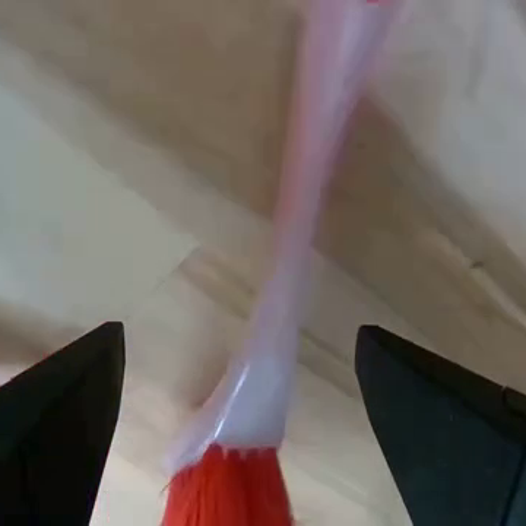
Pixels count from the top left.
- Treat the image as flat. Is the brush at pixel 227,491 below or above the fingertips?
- Below.
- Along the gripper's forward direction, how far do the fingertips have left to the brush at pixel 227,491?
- About 0.014 m.
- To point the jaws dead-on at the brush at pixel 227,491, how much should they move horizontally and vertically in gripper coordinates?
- Left by 0.004 m / down by 0.057 m.
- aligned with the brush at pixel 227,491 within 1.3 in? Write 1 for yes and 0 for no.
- 0
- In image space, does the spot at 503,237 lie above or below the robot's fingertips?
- Above.
